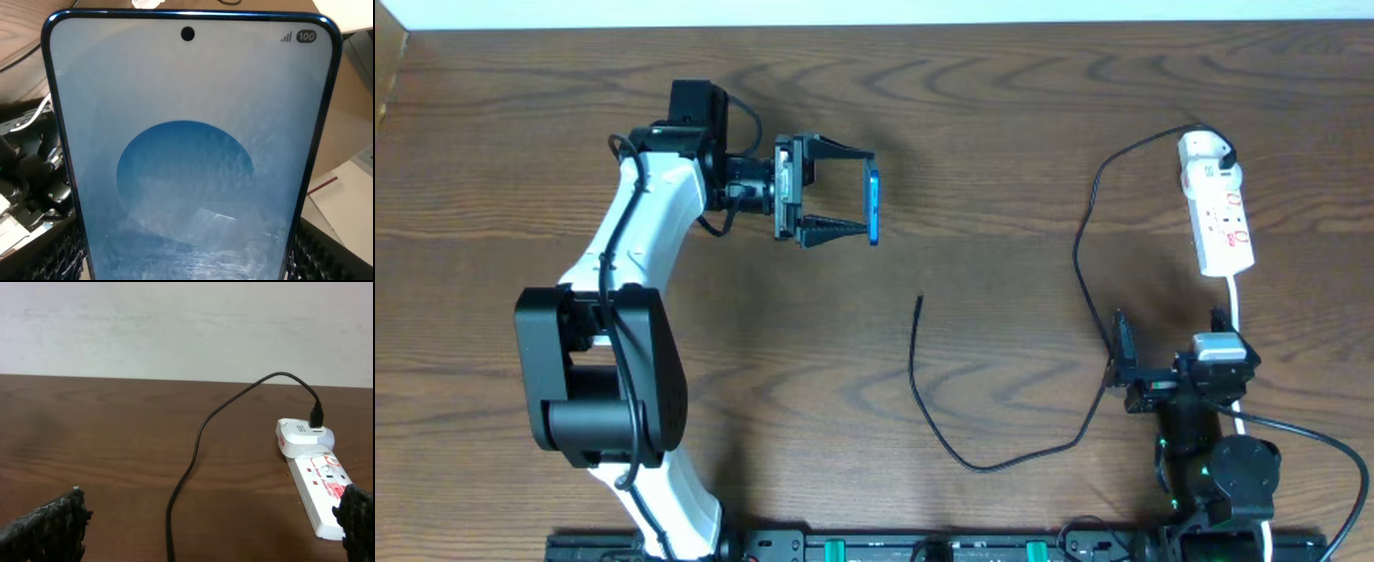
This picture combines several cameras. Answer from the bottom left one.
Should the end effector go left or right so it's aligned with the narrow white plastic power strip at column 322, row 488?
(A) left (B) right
B
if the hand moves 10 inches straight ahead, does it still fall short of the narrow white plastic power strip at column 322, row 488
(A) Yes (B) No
B
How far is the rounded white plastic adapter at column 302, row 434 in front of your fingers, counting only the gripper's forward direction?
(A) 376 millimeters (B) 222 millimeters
B
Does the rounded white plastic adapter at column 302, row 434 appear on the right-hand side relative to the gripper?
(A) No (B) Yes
B
